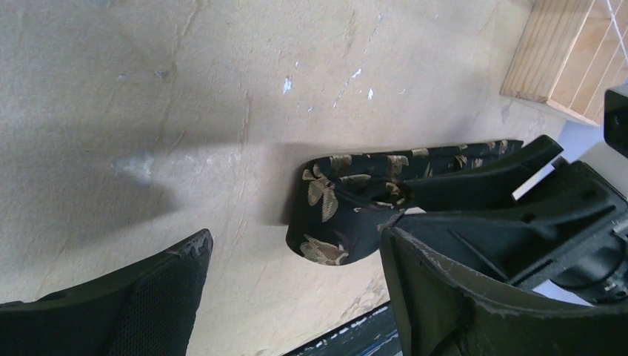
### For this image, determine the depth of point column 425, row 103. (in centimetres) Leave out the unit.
27.0

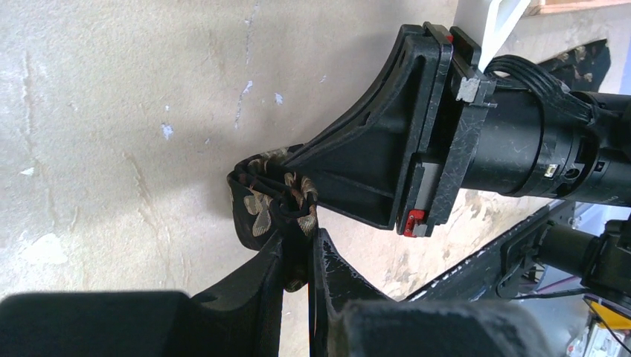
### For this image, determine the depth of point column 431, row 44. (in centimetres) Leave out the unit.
12.8

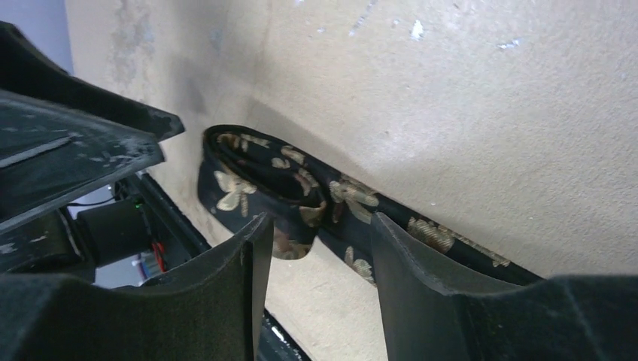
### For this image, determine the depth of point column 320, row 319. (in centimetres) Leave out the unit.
22.7

